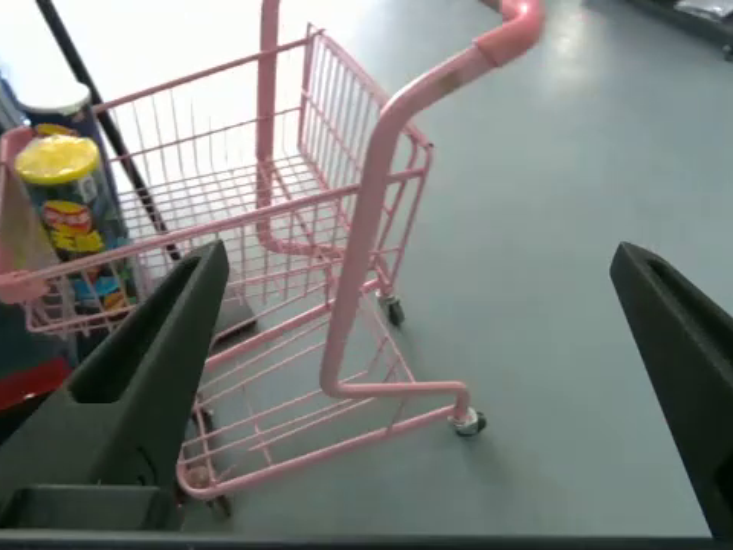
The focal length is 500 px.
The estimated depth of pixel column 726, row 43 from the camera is 2.21m.
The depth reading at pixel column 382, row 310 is 1.33m.
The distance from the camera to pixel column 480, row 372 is 1.23m.
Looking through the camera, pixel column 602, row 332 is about 1.29m away.
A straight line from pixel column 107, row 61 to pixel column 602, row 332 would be 2.60m long.
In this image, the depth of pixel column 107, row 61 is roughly 2.55m.
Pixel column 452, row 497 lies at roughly 1.05m from the camera.
